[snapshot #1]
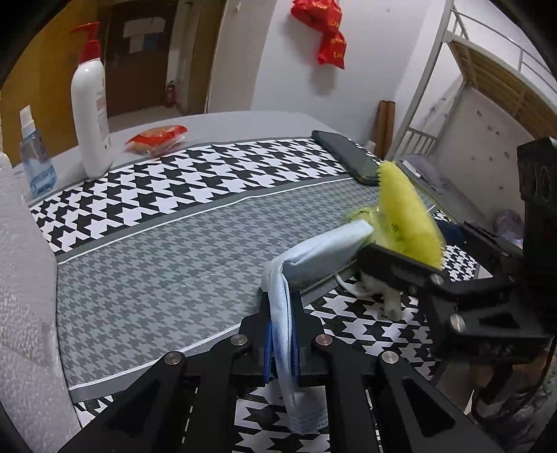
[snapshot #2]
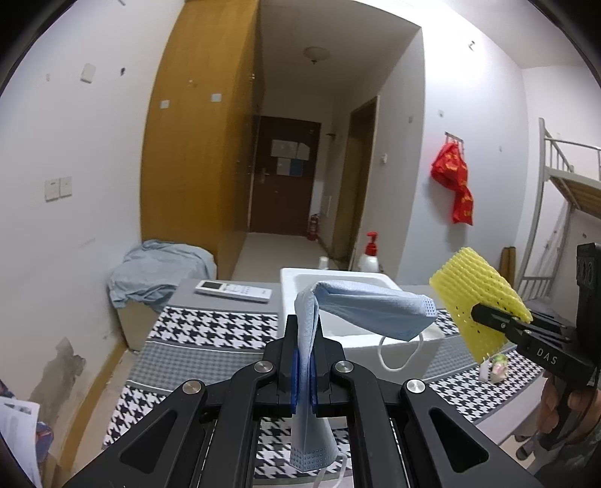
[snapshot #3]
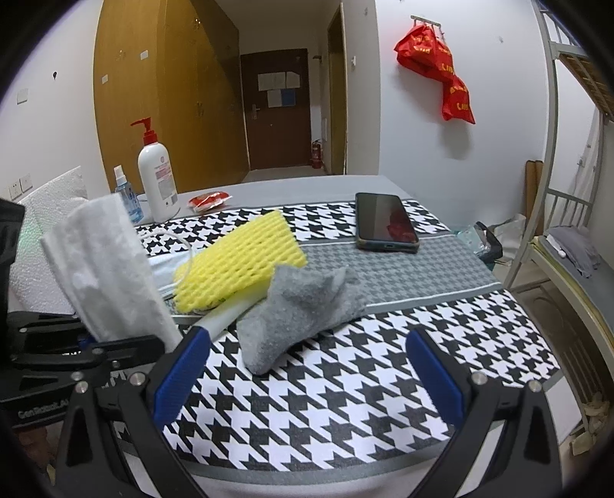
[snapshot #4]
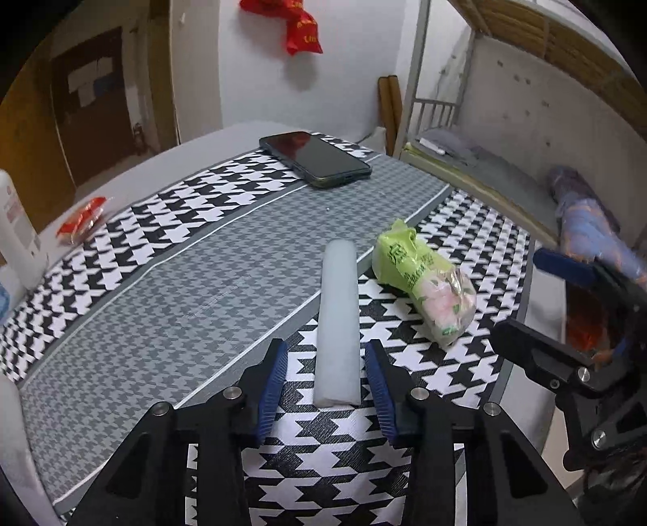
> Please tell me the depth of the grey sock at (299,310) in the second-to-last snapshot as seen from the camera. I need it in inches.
approx. 5.7 inches
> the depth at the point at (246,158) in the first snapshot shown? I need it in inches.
approx. 10.2 inches
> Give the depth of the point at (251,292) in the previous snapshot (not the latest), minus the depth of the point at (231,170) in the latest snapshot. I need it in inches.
-3.1 inches
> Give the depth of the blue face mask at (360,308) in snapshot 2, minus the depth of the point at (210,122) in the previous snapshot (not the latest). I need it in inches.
-68.2 inches
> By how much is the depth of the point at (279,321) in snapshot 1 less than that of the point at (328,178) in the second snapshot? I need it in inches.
134.5 inches
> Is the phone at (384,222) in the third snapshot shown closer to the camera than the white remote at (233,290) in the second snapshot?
yes
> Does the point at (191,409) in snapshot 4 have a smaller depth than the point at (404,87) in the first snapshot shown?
yes
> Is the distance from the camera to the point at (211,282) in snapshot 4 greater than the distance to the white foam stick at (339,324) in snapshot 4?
yes
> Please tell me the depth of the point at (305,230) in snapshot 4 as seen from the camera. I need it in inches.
approx. 7.7 inches
